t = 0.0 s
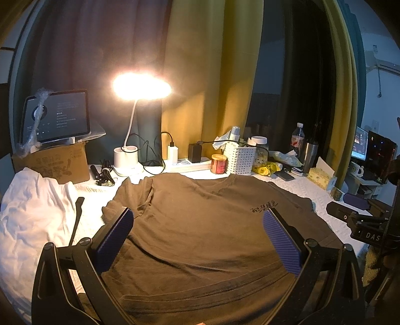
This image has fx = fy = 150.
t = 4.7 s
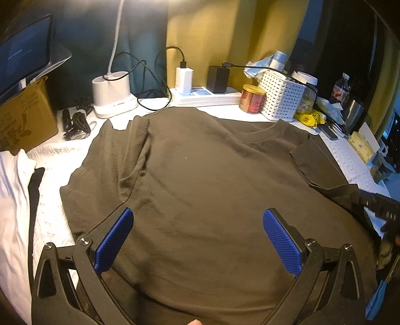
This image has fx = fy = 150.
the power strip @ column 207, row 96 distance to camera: 32.7 cm
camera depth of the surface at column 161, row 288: 9.7 cm
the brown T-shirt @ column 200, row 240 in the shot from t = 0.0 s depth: 26.3 cm
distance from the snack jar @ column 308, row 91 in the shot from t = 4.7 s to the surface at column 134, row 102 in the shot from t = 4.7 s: 45.3 cm
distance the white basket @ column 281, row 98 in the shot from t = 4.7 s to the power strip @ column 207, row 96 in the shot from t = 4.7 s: 17.9 cm
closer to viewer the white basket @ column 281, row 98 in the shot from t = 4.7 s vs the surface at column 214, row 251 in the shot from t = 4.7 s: The surface at column 214, row 251 in the shot from t = 4.7 s
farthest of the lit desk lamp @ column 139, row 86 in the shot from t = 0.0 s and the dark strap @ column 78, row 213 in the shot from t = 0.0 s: The lit desk lamp
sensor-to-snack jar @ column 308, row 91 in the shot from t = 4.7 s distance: 30.3 cm
